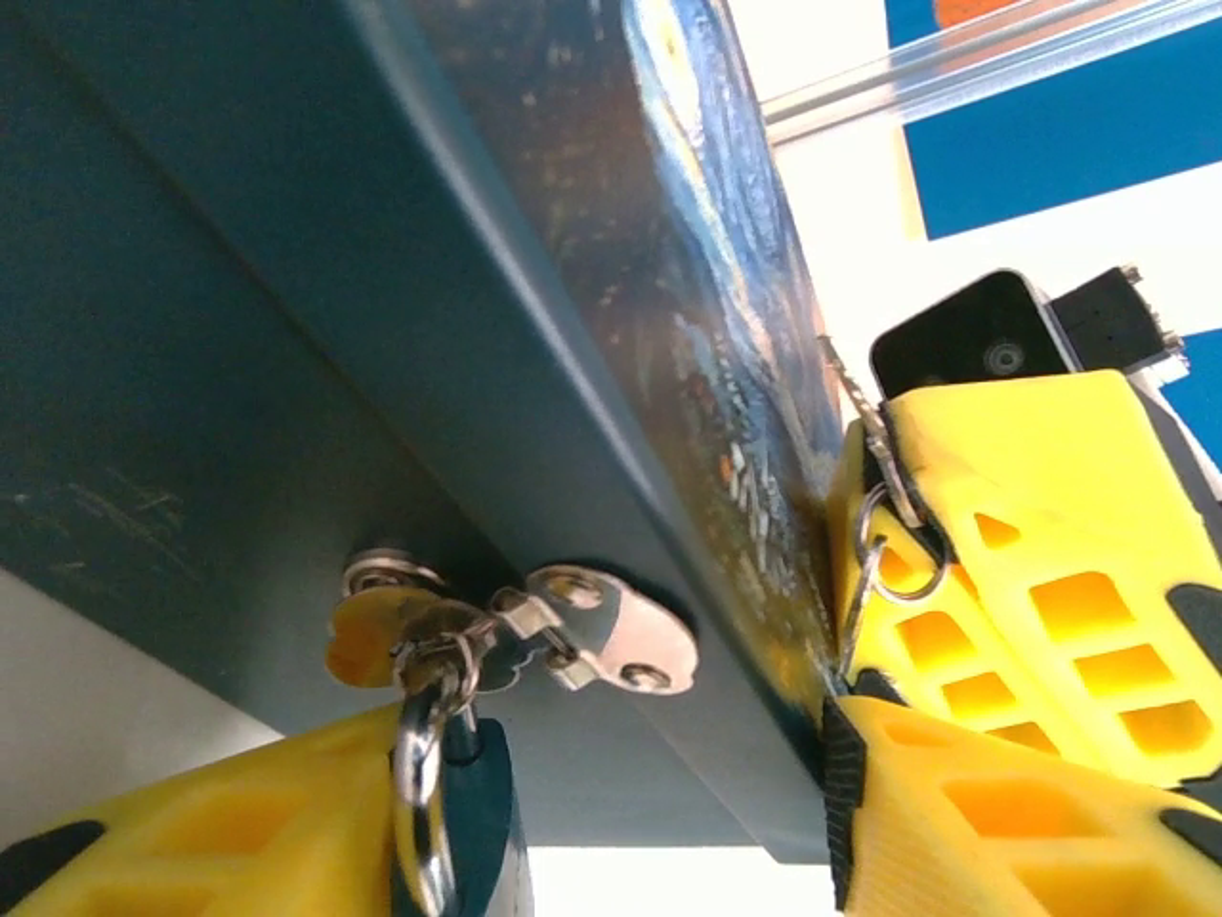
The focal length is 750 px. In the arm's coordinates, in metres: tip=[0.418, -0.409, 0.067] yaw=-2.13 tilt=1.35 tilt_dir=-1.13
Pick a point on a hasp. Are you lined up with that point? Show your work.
Hasp: at (592, 640)
Spot straight below the gripper: (624, 736)
Error right in the image ≈ -0.018 m
Error up in the image ≈ 0.006 m
Image right, in the arm's axes = (cos(yaw), sin(yaw)) = (cos(-2.13), sin(-2.13)) = (-0.531, -0.848)
Image up, in the arm's axes = (-sin(yaw), cos(yaw)) = (0.848, -0.531)
Move = error right × image right + error up × image up = -0.018 × (-0.531, -0.848) + 0.006 × (0.848, -0.531) = (0.015, 0.012) m
Target = tip + move = (0.418, -0.409) + (0.015, 0.012) = (0.433, -0.397) m
Length of the move = √(0.015² + 0.012²) = 0.019 m
Lined up (within 0.02 m)? 0.019 < 0.02, so yes
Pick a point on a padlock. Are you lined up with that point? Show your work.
Padlock: at (474, 814)
Spot straight below the gripper: (624, 736)
Error right in the image ≈ -0.009 m
Error up in the image ≈ -0.009 m
Image right, in the arm's axes = (cos(yaw), sin(yaw)) = (cos(-2.13), sin(-2.13)) = (-0.531, -0.848)
Image up, in the arm's axes = (-sin(yaw), cos(yaw)) = (0.848, -0.531)
Move = error right × image right + error up × image up = -0.009 × (-0.531, -0.848) + (-0.009) × (0.848, -0.531) = (-0.003, 0.012) m
Target = tip + move = (0.418, -0.409) + (-0.003, 0.012) = (0.415, -0.397) m
Length of the move = √((-0.003)² + 0.012²) = 0.012 m
Lined up (within 0.02 m)? 0.012 < 0.02, so yes
